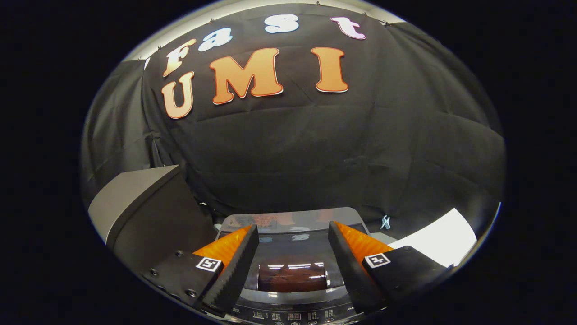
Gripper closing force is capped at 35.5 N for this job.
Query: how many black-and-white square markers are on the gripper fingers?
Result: There are two square markers, one on each finger.
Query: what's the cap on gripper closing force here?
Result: The closing force is capped at 35.5 N.
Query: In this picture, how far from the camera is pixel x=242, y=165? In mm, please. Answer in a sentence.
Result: Pixel x=242, y=165 lies at roughly 808 millimeters from the camera.
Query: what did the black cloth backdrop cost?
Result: The photo can't tell us what the backdrop cost.
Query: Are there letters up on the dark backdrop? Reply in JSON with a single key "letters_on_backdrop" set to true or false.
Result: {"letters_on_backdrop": true}
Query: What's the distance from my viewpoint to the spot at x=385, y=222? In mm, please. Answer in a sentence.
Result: In camera coordinates, the spot at x=385, y=222 has a depth of 998 millimeters.
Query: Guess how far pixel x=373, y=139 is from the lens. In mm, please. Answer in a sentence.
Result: Pixel x=373, y=139 sits 707 millimeters from the camera.
